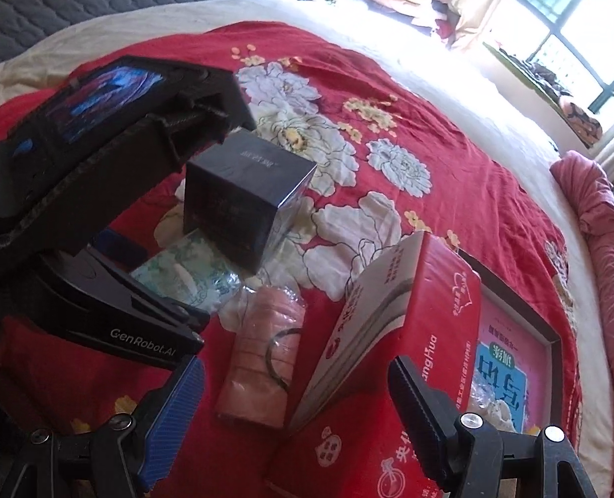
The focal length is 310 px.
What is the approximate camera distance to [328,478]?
10.0 centimetres

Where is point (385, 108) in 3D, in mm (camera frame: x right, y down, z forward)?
(133, -242, 474)

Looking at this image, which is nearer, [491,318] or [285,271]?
[285,271]

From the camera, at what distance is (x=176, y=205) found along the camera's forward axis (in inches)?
9.55

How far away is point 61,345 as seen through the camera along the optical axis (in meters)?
0.145

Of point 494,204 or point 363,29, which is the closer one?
point 494,204

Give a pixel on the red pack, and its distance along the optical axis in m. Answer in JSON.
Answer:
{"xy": [371, 424], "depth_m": 0.113}

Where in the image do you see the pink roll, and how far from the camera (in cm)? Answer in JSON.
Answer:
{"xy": [265, 355], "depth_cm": 18.3}

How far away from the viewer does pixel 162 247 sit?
0.721 ft

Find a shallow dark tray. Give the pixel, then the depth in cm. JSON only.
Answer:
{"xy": [549, 341], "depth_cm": 30.1}

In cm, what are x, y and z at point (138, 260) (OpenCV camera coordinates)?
(-12.3, 0.6, 20.2)

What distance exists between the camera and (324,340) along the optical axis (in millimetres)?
215

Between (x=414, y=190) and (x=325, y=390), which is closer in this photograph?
(x=325, y=390)

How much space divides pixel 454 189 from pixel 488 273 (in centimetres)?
17.1

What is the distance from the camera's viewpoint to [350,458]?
0.339 ft

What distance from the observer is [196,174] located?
0.194 metres

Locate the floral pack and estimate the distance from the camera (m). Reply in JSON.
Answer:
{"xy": [190, 271], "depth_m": 0.192}

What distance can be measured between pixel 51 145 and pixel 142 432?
0.086 meters

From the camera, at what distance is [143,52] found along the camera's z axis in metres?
0.333

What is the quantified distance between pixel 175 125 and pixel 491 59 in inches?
114.36

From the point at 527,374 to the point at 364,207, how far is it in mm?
277
